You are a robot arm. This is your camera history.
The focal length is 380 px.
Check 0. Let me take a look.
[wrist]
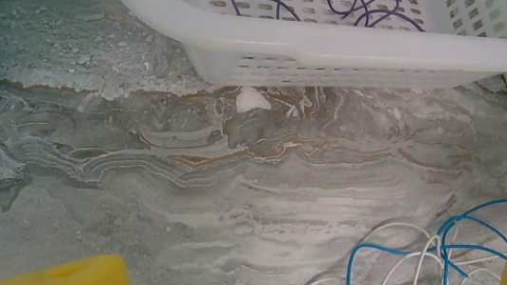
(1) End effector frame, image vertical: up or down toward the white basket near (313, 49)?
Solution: In the camera picture, the jaws need to travel toward the white basket near (313, 49) by going up.
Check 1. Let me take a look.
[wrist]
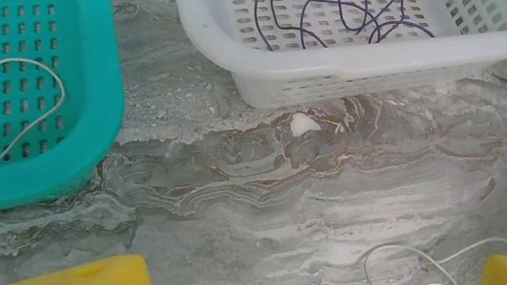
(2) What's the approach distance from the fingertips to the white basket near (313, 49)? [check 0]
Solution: The along-axis distance from the fingertips to the white basket near (313, 49) works out to 0.063 metres.
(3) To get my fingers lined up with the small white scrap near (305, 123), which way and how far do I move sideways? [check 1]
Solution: The side-to-side move that centers the gripper on the small white scrap near (305, 123) is 0.006 metres to the left.
